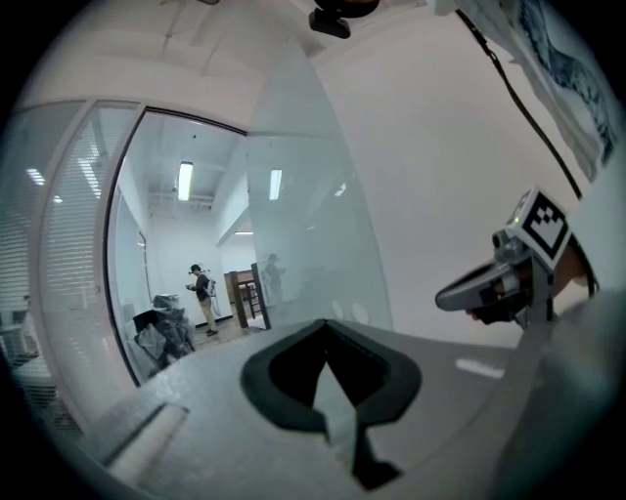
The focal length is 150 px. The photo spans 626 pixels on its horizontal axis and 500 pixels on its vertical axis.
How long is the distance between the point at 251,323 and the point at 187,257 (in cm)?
213.6

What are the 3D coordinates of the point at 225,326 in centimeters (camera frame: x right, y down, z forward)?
(-192.7, 166.6, 257.3)

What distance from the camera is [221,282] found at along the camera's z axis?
10.593 feet

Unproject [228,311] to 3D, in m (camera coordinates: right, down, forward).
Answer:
(-2.221, 1.592, 3.179)

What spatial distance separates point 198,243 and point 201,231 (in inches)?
12.32

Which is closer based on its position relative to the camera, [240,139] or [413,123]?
[413,123]

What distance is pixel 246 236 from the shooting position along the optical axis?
3960mm

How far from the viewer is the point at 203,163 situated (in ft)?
6.896

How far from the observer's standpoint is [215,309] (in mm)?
2963

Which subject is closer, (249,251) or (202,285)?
(202,285)

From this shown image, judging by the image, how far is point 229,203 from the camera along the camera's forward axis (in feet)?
7.864

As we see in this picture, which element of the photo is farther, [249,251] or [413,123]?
[249,251]

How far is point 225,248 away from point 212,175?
183.6 cm

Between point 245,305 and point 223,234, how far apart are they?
1558 mm

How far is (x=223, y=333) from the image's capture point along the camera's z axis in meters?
2.251

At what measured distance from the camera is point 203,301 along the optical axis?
7.774 feet

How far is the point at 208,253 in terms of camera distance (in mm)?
3138

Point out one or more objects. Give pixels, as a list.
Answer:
- door [292, 234]
